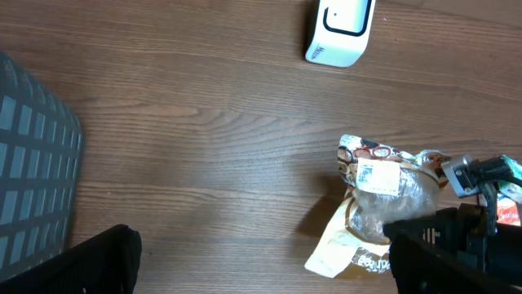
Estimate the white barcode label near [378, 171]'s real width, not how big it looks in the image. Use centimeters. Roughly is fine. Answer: ~5 centimeters.
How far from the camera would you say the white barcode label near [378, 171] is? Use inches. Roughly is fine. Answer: ~12 inches.
